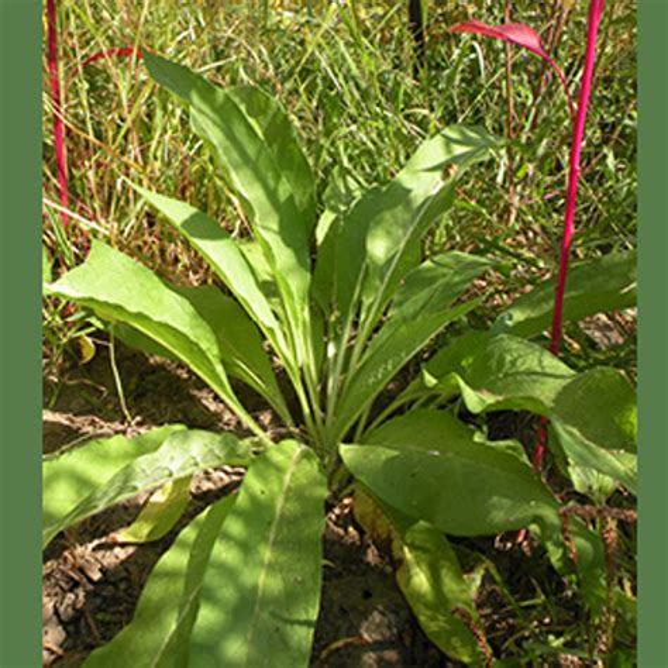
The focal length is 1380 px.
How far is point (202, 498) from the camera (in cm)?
98.1
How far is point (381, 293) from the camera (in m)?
1.023
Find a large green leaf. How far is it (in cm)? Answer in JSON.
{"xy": [258, 174], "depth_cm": 102.0}
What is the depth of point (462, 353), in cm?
96.3
